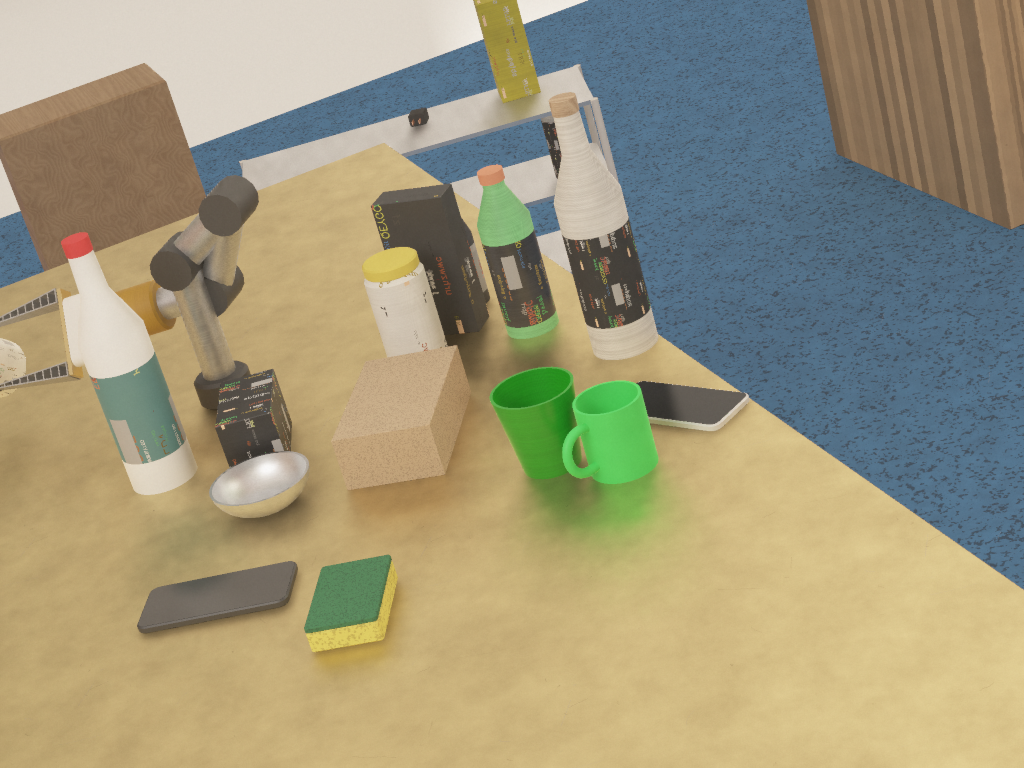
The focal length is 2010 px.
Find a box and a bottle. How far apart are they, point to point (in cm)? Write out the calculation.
Box: pixel (437, 250), depth ~ 238.5 cm
Bottle: pixel (599, 243), depth ~ 219.5 cm
Offset across the image ~ 18.4 cm
Depth offset = 238.5 - 219.5 = 19.0 cm
Total distance = sqrt(offset across the image**2 + depth offset**2) = sqrt(18.4**2 + 19.0**2) = 26.4 cm
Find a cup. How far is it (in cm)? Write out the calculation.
Pixel: (538, 418)
Edge pixels: (509, 438), (572, 408)
Span in the image = sqrt((572 - 509)**2 + (438 - 408)**2) = 70 px
True span ~ 7.1 cm
Distance from the camera = focal length * true span / span in the image = 2010 * 7.1 / 70 = 203.9 cm
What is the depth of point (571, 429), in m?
2.038
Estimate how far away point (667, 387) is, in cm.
214.8
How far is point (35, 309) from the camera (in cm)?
247.7
